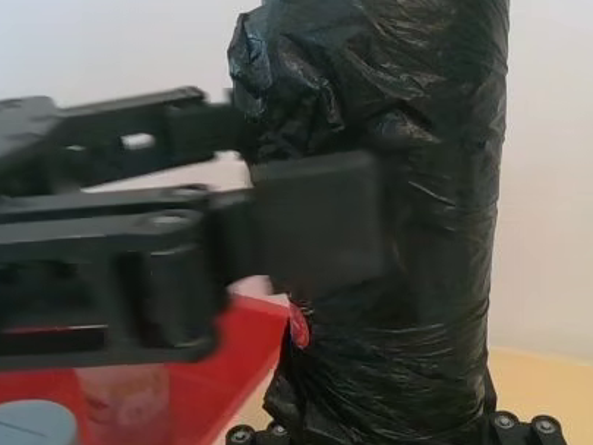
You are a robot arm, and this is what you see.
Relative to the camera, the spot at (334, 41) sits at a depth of 9.8 centimeters.
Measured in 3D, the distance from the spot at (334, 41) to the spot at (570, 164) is 31.1 centimeters.
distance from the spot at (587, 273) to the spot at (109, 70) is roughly 39.8 centimeters
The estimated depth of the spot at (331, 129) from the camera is 10.2 centimeters.
